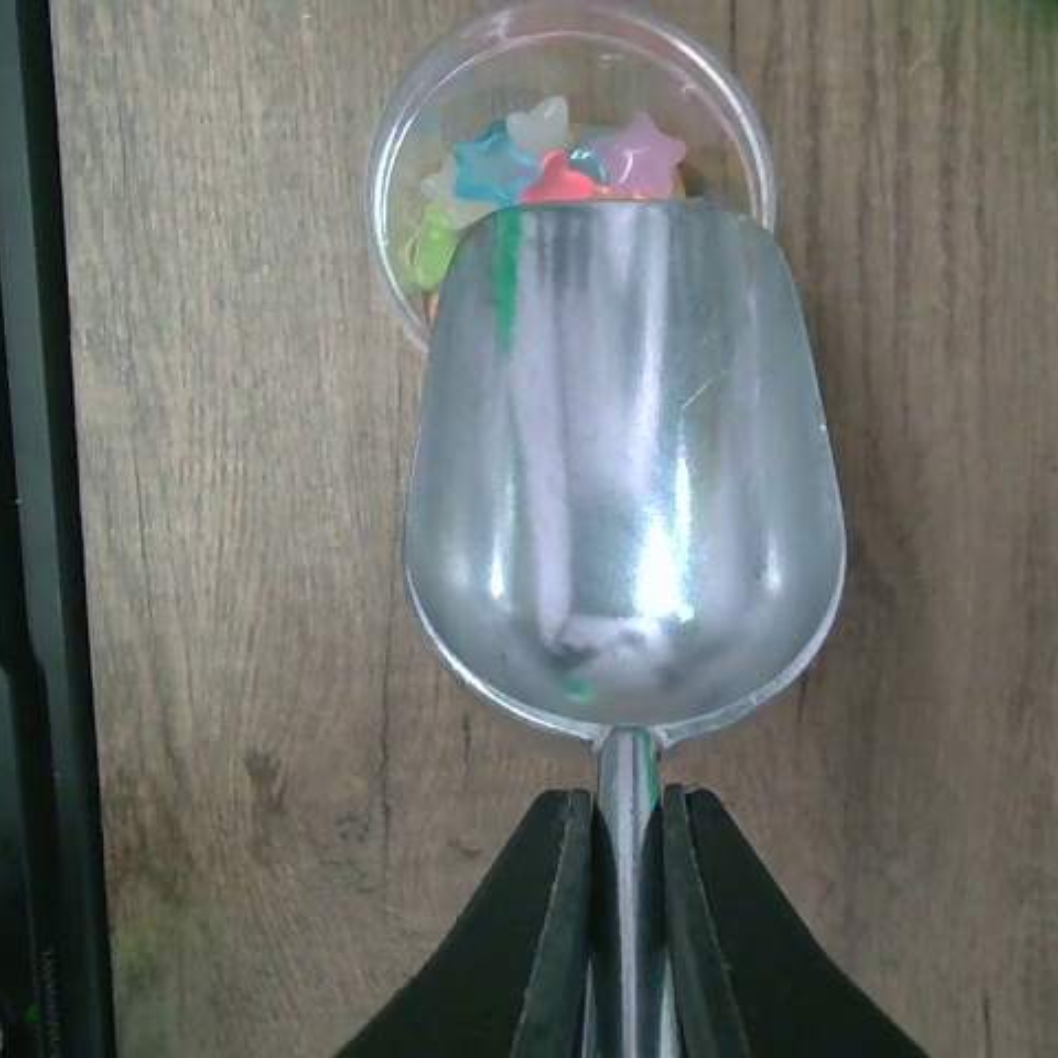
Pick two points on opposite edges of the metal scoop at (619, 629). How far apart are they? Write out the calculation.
Real span ≈ 5.1 cm
Edge pixels: (426, 629), (827, 629)
Apparent span = 827 - 426 = 401 px
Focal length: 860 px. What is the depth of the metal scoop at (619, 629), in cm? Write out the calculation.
Distance = focal length × real span / apparent span = 860 × 5.1 / 401 = 10.9 cm
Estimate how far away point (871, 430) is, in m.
0.239
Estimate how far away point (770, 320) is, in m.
0.126
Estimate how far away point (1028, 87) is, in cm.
23.5
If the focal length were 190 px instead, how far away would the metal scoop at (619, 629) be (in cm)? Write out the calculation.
Distance = focal length × real span / apparent span = 190 × 5.1 / 401 = 2.4 cm
